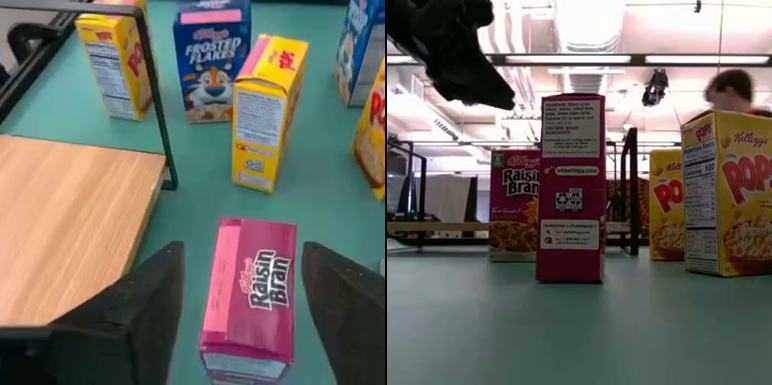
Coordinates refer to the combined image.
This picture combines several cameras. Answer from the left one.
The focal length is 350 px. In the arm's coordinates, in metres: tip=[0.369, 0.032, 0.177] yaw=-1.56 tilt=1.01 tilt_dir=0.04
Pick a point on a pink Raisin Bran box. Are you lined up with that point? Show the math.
Pink Raisin Bran box: pixel (250, 284)
Where the gripper would land, going straight down: (243, 317)
Error right in the image ≈ 0.004 m
Error up in the image ≈ 0.016 m
Image right, in the arm's axes = (cos(yaw), sin(yaw)) = (cos(-1.56), sin(-1.56)) = (0.011, -1.000)
Image up, in the arm's axes = (-sin(yaw), cos(yaw)) = (1.000, 0.011)
Move = error right × image right + error up × image up = 0.004 × (0.011, -1.000) + 0.016 × (1.000, 0.011) = (0.016, -0.004) m
New position = tip + move = (0.369, 0.032) + (0.016, -0.004) = (0.385, 0.028) m
Distance to move = √(0.016² + (-0.004)²) = 0.016 m
Lined up (within 0.02 m)? 0.016 < 0.02, so yes
